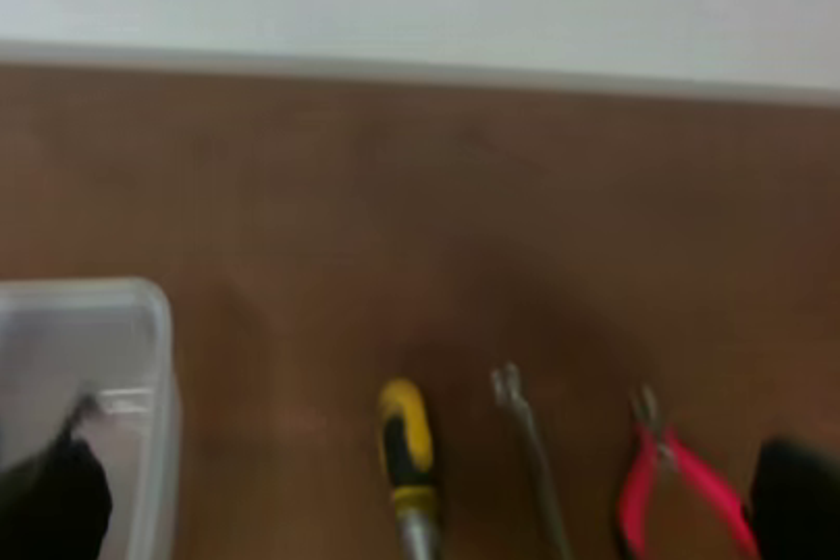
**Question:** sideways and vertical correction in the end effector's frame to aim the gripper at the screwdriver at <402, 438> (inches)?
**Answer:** 0.5 to the left, 6.9 down

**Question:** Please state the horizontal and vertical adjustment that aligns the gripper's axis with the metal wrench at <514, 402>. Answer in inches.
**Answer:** 2.1 to the right, 7.4 down

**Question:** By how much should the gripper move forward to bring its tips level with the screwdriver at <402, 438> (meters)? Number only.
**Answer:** 0.217

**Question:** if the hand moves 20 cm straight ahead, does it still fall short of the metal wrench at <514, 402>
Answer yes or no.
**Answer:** yes

